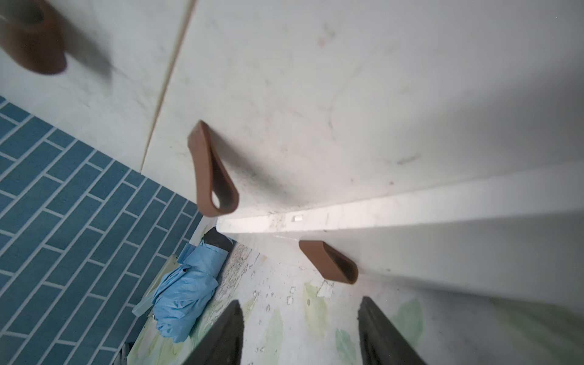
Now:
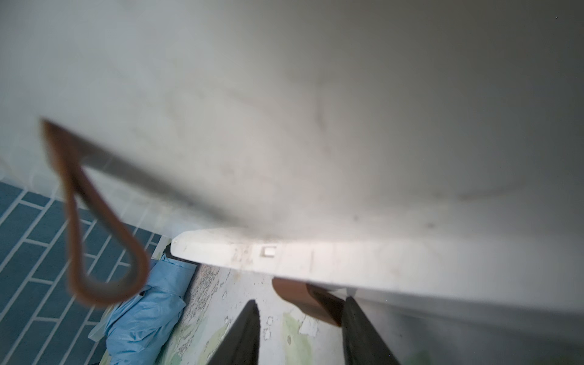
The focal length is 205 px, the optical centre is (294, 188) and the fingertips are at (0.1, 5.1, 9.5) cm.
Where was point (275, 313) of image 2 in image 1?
[297, 283]
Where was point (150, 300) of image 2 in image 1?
[190, 277]
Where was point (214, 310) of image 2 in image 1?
[244, 287]
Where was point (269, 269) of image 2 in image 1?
[298, 228]
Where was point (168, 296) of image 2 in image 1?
[204, 275]
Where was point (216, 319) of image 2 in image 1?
[246, 294]
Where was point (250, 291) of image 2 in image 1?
[276, 269]
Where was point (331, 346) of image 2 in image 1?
[343, 303]
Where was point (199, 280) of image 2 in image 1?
[230, 265]
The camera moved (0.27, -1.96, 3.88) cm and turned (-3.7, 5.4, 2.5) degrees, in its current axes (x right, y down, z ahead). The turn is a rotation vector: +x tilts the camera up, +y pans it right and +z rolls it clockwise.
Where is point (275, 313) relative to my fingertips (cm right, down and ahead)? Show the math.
In image 1: (297, 283)
Lens distortion: small
Corrected for the turn = (297, 283) rotated by (3.7, -5.4, -2.5) degrees = (282, 268)
Disparity in y = 268 − 313 = -45 px
Pixels from centre = 268 − 188 = 80 px
Depth = (focal length × move down − pixels from centre × move ahead) ÷ disparity = (205 × (-1.96) − 80 × 3.88) ÷ (-45) = (-401.8 − 310.4) ÷ (-45) = -712.2 ÷ (-45) = 15.8 cm
Right of the camera ≈ -1.5 cm
Down from the camera ≈ 8.9 cm
Offset = (right, down, depth) − fingertips = (-1.5, 8.9, 15.8) − (0.1, 5.1, 9.5) = (-1.6, 3.8, 6.3) cm
Would the fingertips close on that exact spot? no
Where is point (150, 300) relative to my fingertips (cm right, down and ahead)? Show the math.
In image 1: (190, 277)
Lens distortion: small
Corrected for the turn = (190, 277) rotated by (3.7, -5.4, -2.5) degrees = (172, 271)
Disparity in y = 271 − 300 = -29 px
Pixels from centre = 271 − 188 = 83 px
Depth = (focal length × move down − pixels from centre × move ahead) ÷ disparity = (205 × (-1.96) − 83 × 3.88) ÷ (-29) = (-401.8 − 322.04) ÷ (-29) = -723.84 ÷ (-29) = 25.0 cm
Right of the camera ≈ -17.7 cm
Down from the camera ≈ 12.7 cm
Offset = (right, down, depth) − fingertips = (-17.7, 12.7, 25.0) − (0.1, 5.1, 9.5) = (-17.8, 7.6, 15.5) cm
Would the fingertips close on that exact spot? no
